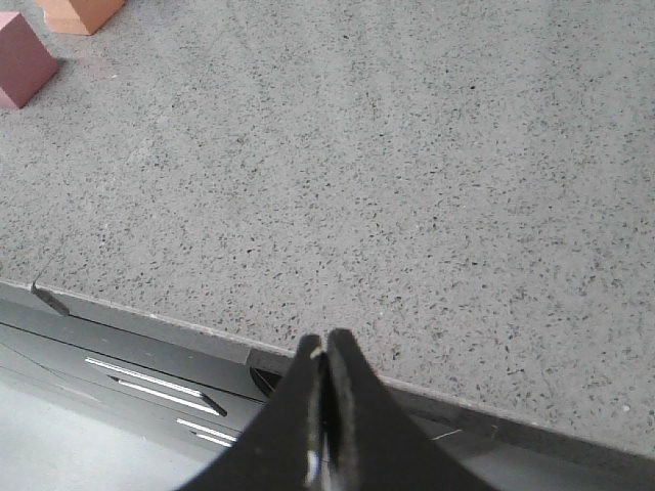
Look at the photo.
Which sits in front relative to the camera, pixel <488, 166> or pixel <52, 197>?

pixel <488, 166>

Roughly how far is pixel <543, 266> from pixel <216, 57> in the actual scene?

32.6 cm

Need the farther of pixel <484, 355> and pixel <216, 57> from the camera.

pixel <216, 57>

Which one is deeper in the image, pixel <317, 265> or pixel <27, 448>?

pixel <27, 448>

